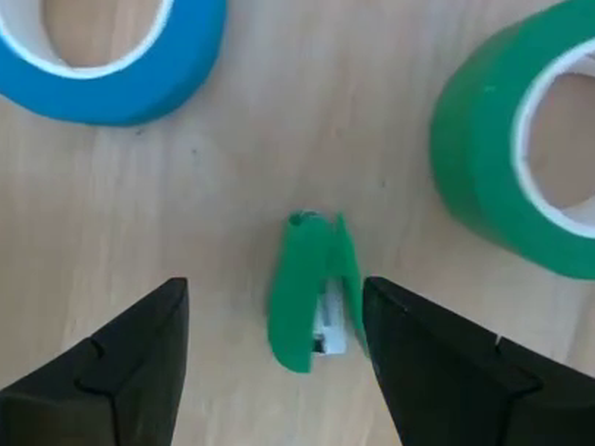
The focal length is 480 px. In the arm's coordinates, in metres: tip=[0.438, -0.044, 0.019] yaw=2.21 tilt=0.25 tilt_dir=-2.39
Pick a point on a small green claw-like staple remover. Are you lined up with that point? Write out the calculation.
Small green claw-like staple remover: at (312, 294)
Going straight down, the gripper lands at: (271, 281)
Error right in the image ≈ 0.010 m
Error up in the image ≈ -0.002 m
Image right, in the arm's axes = (cos(yaw), sin(yaw)) = (cos(2.21), sin(2.21)) = (-0.597, 0.803)
Image up, in the arm's axes = (-sin(yaw), cos(yaw)) = (-0.803, -0.597)
Move = error right * image right + error up * image up = 0.010 * (-0.597, 0.803) + (-0.002) * (-0.803, -0.597) = (-0.004, 0.009) m
Goal = tip + move = (0.438, -0.044) + (-0.004, 0.009) = (0.434, -0.035) m
Distance to move = sqrt((-0.004)^2 + 0.009^2) = 0.010 m
Lined up (within 0.02 m)? 0.010 < 0.02, so yes
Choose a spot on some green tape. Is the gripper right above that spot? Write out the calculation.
Green tape: at (570, 134)
Going straight down, the gripper lands at: (271, 281)
Error right in the image ≈ 0.078 m
Error up in the image ≈ 0.037 m
Image right, in the arm's axes = (cos(yaw), sin(yaw)) = (cos(2.21), sin(2.21)) = (-0.597, 0.803)
Image up, in the arm's axes = (-sin(yaw), cos(yaw)) = (-0.803, -0.597)
Move = error right * image right + error up * image up = 0.078 * (-0.597, 0.803) + 0.037 * (-0.803, -0.597) = (-0.076, 0.041) m
Goal = tip + move = (0.438, -0.044) + (-0.076, 0.041) = (0.362, -0.003) m
Distance to move = sqrt((-0.076)^2 + 0.041^2) = 0.086 m
Lined up (within 0.02 m)? 0.086 >= 0.02, so no
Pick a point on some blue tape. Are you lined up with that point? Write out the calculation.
Blue tape: at (87, 8)
Going straight down, the gripper lands at: (271, 281)
Error right in the image ≈ -0.048 m
Error up in the image ≈ 0.071 m
Image right, in the arm's axes = (cos(yaw), sin(yaw)) = (cos(2.21), sin(2.21)) = (-0.597, 0.803)
Image up, in the arm's axes = (-sin(yaw), cos(yaw)) = (-0.803, -0.597)
Move = error right * image right + error up * image up = -0.048 * (-0.597, 0.803) + 0.071 * (-0.803, -0.597) = (-0.028, -0.081) m
Goal = tip + move = (0.438, -0.044) + (-0.028, -0.081) = (0.410, -0.125) m
Distance to move = sqrt((-0.028)^2 + (-0.081)^2) = 0.086 m
Lined up (within 0.02 m)? 0.086 >= 0.02, so no
